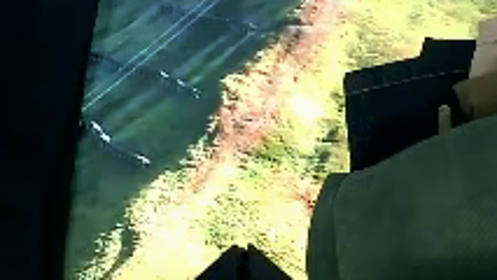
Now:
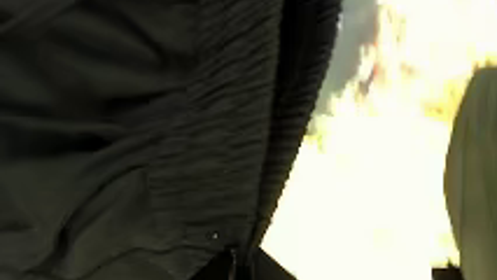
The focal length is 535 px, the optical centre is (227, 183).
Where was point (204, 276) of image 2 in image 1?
on the gripper
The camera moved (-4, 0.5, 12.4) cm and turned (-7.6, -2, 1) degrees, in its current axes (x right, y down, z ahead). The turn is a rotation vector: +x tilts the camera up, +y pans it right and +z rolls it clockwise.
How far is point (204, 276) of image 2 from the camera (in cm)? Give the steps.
Same point in image 1: it moves with the camera, so can't triangulate
Depth by eye ≈ 13.8 cm
